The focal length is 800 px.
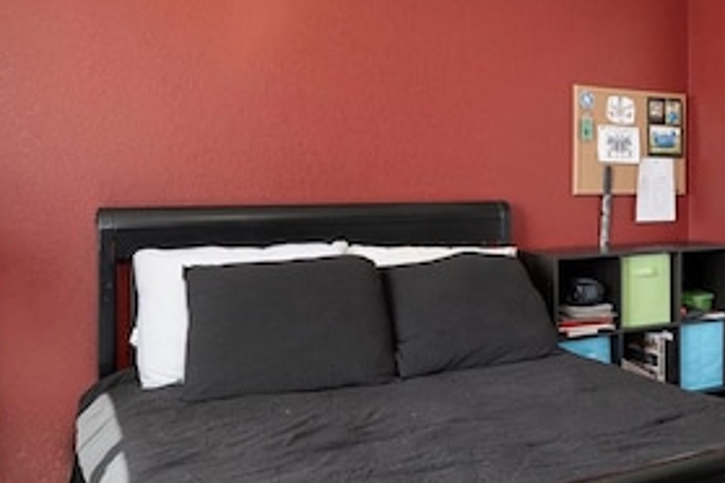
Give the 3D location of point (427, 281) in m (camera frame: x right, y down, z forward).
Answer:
(0.22, 0.13, 2.53)

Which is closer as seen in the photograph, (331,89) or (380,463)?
(380,463)

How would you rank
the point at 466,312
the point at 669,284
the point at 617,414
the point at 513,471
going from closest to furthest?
the point at 513,471, the point at 617,414, the point at 466,312, the point at 669,284

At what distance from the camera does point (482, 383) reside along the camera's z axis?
2245 millimetres

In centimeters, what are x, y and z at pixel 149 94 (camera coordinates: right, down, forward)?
(-65, -47, 269)

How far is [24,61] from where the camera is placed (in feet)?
8.45

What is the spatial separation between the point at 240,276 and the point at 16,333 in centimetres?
72

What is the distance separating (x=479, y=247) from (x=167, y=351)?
118cm

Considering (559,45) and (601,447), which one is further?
(559,45)

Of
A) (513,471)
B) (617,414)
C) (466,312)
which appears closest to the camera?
(513,471)

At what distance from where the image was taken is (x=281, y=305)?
2314mm

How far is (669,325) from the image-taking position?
3.13m

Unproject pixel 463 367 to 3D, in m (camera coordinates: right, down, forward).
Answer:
(0.32, 0.38, 2.42)

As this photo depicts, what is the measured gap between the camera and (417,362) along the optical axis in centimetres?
238

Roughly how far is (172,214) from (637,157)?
1952mm

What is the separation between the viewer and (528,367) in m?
2.40

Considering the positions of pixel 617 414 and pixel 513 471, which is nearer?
pixel 513 471

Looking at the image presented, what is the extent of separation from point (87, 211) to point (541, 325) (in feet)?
4.78

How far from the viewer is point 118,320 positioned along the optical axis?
8.81ft

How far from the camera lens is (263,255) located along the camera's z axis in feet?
8.45

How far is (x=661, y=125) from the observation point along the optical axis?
3428 mm

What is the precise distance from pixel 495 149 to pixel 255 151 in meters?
0.94

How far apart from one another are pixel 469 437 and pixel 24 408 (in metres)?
1.49
